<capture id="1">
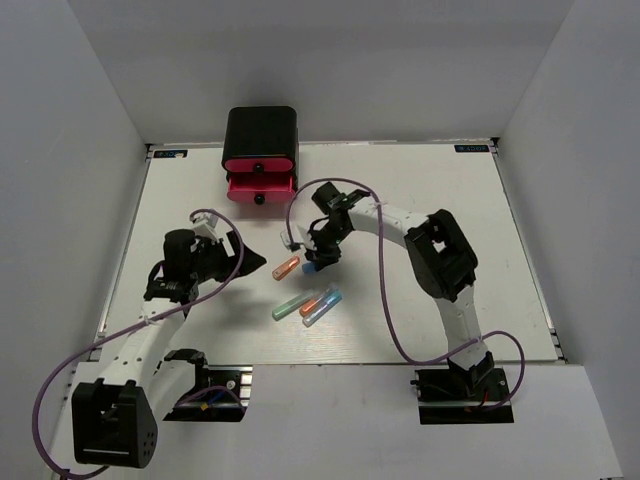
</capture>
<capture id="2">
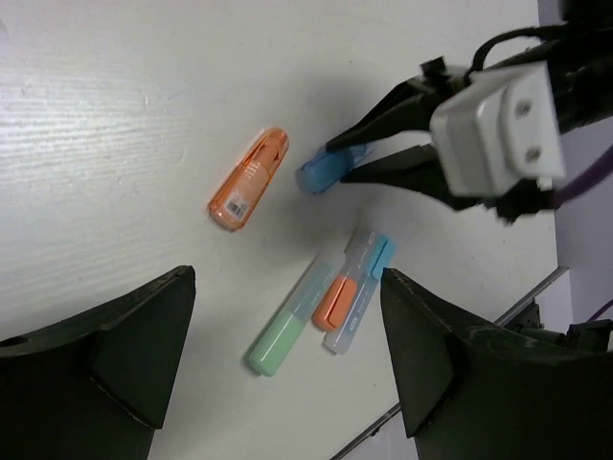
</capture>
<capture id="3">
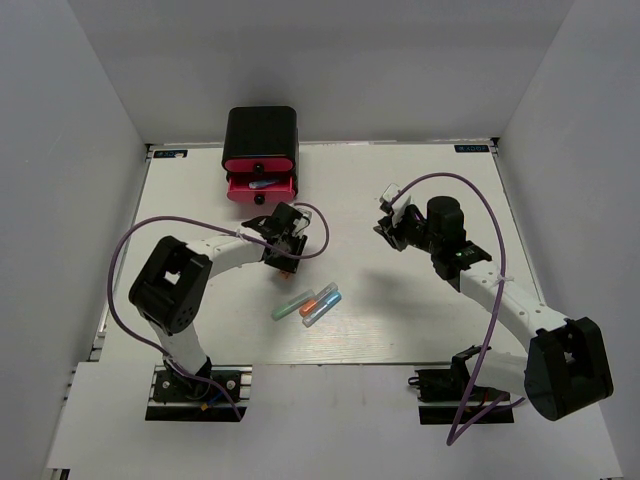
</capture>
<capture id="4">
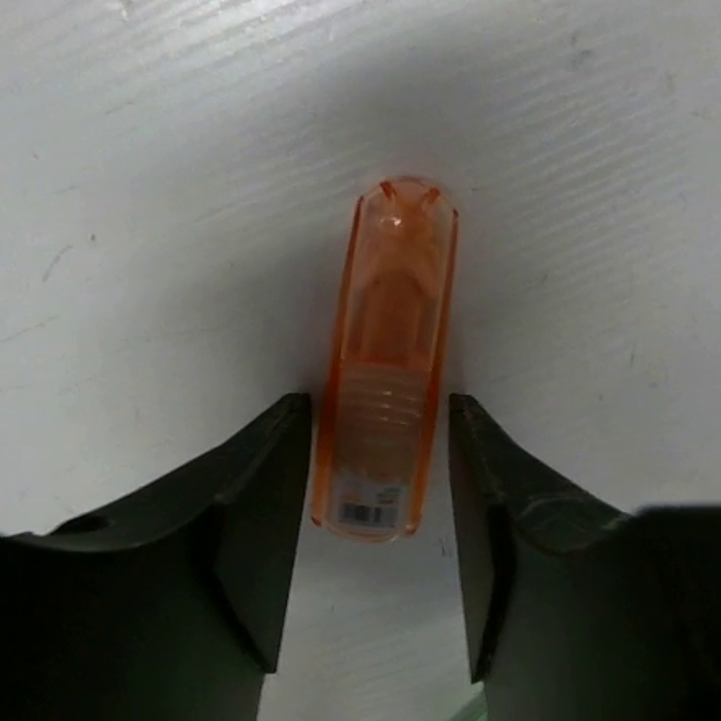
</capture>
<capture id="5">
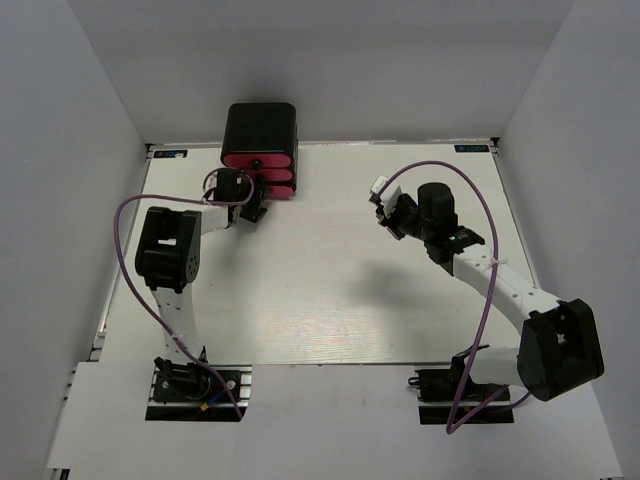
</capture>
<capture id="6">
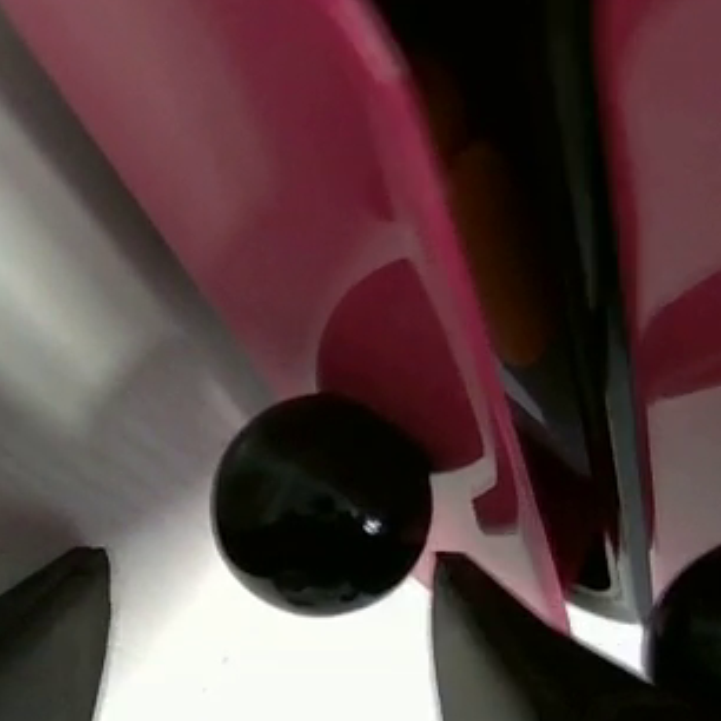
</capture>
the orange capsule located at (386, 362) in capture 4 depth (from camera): 5.3in
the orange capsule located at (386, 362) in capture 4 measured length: 3.2in
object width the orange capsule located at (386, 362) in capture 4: 1.0in
